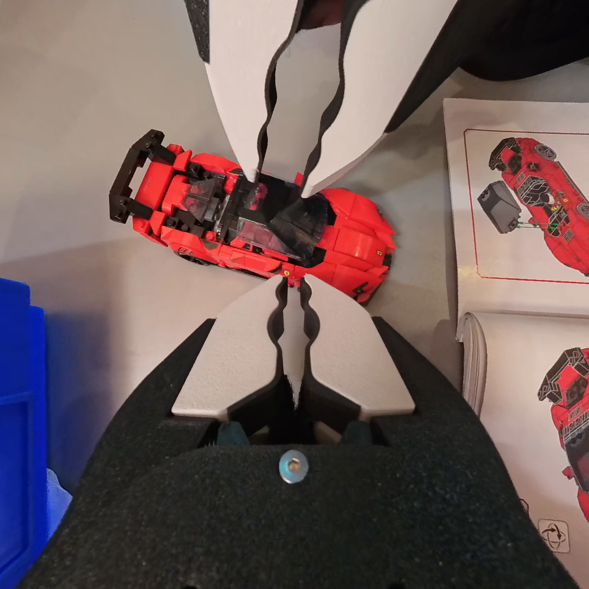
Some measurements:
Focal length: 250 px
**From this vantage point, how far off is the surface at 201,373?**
The surface at 201,373 sits about 2.9 inches away.

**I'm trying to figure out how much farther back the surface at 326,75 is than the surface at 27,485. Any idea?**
The surface at 326,75 sits 3.3 inches further back.

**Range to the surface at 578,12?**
It's 7.5 inches away.

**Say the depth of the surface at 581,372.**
Approximately 5.4 inches.

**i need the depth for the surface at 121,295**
Roughly 7.1 inches from the viewpoint.

